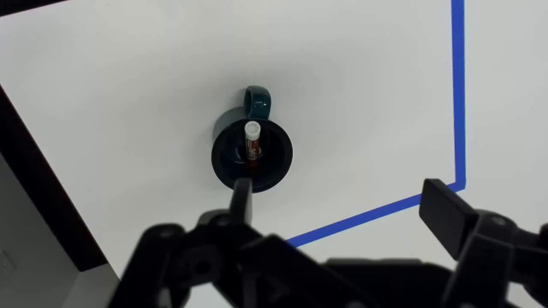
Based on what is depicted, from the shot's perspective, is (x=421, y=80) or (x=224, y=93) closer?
(x=224, y=93)

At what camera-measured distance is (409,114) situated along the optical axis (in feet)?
1.752

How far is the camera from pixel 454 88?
1.754ft

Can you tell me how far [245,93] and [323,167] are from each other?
7.54 inches

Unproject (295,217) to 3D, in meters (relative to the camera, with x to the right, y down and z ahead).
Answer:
(0.033, 0.110, 0.559)

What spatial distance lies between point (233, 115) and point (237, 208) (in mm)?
312

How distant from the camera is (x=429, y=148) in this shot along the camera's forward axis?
56.9 cm

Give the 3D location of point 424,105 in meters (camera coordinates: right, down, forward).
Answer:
(0.250, -0.085, 0.533)

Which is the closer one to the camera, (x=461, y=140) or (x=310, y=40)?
(x=310, y=40)

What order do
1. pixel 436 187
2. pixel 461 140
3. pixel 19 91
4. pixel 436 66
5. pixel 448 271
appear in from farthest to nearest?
pixel 461 140 > pixel 436 66 > pixel 19 91 > pixel 436 187 > pixel 448 271

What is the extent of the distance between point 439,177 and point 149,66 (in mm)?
537

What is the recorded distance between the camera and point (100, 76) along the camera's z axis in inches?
16.06

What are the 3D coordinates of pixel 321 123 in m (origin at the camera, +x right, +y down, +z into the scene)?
(0.072, -0.052, 0.507)

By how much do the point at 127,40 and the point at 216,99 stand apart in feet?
0.436

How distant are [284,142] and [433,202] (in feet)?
0.900

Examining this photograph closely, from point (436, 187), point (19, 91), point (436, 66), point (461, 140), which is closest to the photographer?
point (436, 187)

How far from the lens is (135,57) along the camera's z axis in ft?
1.343

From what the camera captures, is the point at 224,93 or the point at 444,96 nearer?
the point at 224,93

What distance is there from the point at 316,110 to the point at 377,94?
0.345 ft

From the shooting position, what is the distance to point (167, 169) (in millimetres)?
473

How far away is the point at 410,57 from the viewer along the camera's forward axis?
49.6cm

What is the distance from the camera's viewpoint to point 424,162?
22.78 inches

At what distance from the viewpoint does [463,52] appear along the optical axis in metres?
0.514
